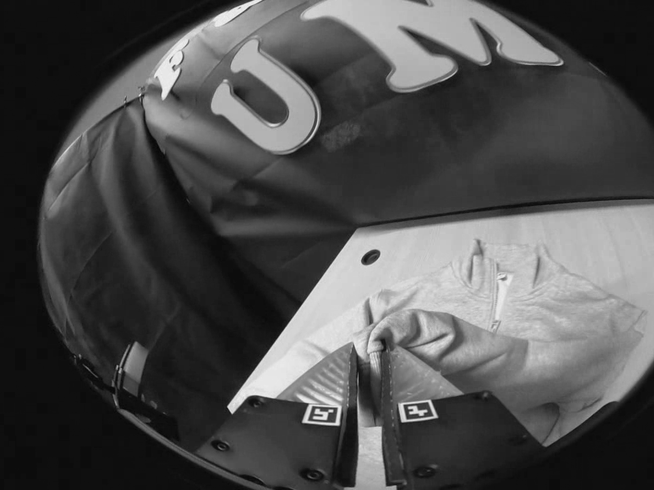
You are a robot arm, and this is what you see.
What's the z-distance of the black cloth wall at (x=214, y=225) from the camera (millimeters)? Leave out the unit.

748

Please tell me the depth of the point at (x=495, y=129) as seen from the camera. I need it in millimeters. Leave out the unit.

231

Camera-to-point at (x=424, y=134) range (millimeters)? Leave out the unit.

318

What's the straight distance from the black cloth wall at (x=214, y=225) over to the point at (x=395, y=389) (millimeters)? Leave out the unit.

830

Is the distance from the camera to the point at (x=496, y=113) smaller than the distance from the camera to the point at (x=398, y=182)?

Yes

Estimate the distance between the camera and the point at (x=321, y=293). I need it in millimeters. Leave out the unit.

581

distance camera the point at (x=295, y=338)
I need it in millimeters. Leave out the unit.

493

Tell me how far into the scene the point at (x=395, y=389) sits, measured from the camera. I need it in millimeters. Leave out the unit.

74

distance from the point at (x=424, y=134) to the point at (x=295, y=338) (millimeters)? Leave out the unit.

578

